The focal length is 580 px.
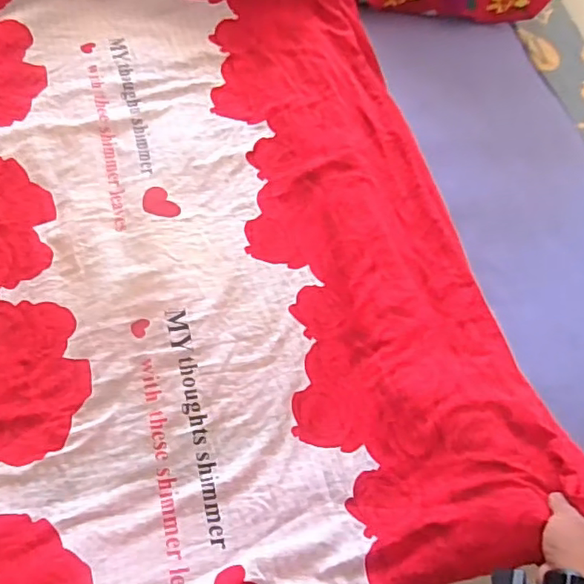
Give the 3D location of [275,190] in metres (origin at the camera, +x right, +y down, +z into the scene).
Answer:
(-0.036, -0.166, 0.963)

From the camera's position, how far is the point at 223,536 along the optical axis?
723mm

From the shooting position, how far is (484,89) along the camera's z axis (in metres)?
1.166

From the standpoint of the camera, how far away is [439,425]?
0.741 meters

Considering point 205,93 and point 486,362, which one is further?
point 205,93

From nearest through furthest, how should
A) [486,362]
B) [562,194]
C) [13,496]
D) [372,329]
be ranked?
1. [13,496]
2. [486,362]
3. [372,329]
4. [562,194]

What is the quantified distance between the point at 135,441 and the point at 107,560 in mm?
155

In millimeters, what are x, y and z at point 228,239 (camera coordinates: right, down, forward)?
(-108, -83, 918)

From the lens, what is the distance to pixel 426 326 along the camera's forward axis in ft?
2.739

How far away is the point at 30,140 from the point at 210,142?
306 mm

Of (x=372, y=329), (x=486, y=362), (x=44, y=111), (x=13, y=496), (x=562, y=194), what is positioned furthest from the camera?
(x=562, y=194)

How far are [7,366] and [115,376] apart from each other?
15.6 centimetres

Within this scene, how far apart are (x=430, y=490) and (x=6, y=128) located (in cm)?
85.9

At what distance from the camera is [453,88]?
1194mm

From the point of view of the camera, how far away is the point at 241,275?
88.8 centimetres

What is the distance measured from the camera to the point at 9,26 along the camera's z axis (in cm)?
101.9

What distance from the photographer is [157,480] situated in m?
0.741

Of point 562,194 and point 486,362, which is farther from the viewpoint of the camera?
point 562,194

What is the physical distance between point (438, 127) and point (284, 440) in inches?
27.73

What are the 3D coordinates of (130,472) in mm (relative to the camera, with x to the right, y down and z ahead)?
(-222, 244, 741)

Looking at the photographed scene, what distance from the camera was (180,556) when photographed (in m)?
0.698

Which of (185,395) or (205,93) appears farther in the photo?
(205,93)

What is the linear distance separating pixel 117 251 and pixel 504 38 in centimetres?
85.1
